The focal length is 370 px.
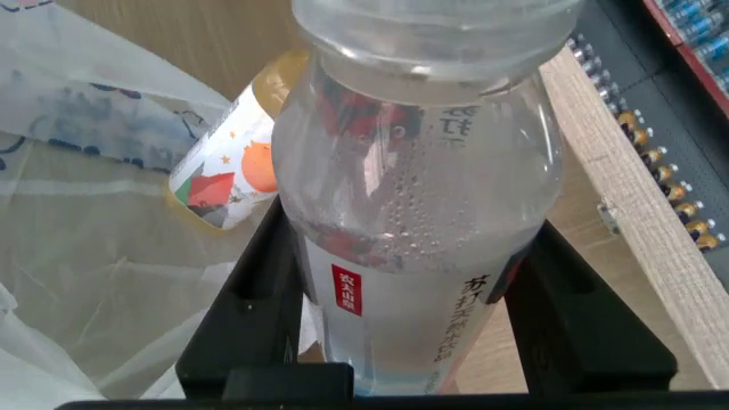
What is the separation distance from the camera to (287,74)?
0.23m

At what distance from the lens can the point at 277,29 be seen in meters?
0.41

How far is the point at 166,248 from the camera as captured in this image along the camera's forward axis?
0.26 metres

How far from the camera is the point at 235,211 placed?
0.869 ft

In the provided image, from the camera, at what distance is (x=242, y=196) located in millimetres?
253

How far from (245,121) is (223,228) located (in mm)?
99

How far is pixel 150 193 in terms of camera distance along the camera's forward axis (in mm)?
266

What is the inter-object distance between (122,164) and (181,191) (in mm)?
45

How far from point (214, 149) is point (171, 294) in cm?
10.2

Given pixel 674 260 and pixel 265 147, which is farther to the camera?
pixel 265 147

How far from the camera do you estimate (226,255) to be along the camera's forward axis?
286 millimetres

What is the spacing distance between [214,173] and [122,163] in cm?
7.3

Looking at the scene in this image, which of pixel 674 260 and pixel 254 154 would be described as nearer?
pixel 674 260

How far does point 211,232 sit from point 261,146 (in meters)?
0.10

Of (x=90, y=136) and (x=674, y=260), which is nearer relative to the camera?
(x=674, y=260)

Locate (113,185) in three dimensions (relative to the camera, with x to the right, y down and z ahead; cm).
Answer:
(-17.0, -1.2, 25.1)

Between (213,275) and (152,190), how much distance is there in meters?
0.07

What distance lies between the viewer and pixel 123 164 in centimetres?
25.9

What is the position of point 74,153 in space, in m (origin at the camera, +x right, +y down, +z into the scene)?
(-0.188, -0.032, 0.239)

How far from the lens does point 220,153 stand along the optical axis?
0.769 feet

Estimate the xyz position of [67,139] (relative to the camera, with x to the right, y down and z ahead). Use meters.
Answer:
(-0.189, -0.040, 0.236)
